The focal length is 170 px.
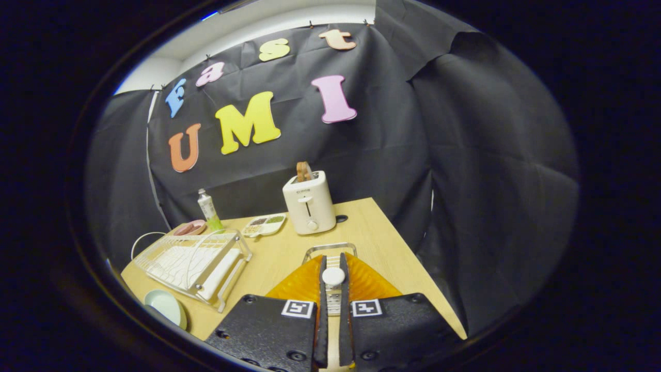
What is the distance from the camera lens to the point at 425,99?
1.849ft

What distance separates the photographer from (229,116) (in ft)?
2.103

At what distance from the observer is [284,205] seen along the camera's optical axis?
76.2 centimetres

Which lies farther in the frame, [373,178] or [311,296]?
[373,178]

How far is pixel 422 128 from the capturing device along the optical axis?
2.180 ft

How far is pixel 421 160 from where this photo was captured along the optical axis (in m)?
0.704

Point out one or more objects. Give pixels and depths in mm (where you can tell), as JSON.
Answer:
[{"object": "small compartment tray", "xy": [264, 225], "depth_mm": 542}, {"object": "pink dish", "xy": [190, 228]}, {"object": "white toaster", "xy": [309, 202], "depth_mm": 406}, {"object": "wooden table", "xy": [268, 258], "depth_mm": 341}, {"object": "pale green plate", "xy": [166, 308]}, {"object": "green-based bottle", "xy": [209, 209], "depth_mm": 503}]

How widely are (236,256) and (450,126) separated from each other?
854 mm

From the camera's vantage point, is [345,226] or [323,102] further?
[323,102]

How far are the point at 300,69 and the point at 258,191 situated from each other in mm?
748

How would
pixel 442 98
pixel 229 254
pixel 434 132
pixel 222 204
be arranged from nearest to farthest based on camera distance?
pixel 229 254, pixel 442 98, pixel 434 132, pixel 222 204

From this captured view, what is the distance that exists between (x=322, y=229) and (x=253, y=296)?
0.370 m

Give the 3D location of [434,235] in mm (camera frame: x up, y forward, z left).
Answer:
(-279, 749, -534)

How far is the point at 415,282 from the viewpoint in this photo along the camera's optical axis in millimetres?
195

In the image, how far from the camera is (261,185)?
0.736 meters

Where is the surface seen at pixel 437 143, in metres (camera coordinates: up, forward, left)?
(0.236, 0.602, -0.449)

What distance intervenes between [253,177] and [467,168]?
90.5 centimetres

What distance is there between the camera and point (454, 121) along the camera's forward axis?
43.8 centimetres
